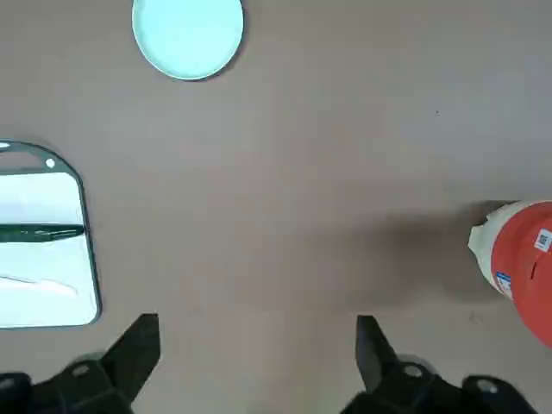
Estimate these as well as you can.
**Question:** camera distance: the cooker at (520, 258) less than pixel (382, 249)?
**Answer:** Yes

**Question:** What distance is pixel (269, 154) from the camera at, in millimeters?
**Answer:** 600 mm

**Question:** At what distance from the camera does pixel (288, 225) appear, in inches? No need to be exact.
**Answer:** 25 in

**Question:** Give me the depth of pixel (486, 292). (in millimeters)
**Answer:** 635 mm

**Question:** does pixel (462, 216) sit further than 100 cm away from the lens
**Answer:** No

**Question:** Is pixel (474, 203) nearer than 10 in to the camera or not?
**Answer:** No

